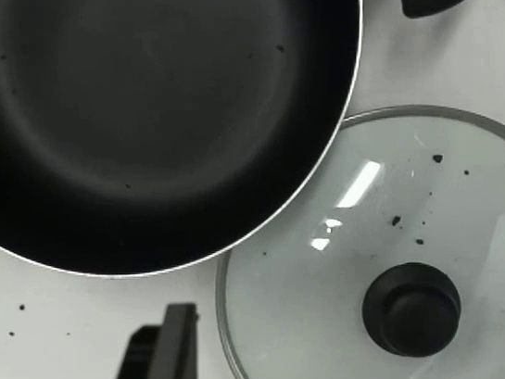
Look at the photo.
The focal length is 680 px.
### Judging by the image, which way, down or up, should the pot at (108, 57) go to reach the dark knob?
down

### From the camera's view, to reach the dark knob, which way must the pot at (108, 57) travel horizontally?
right

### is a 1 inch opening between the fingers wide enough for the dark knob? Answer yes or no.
no

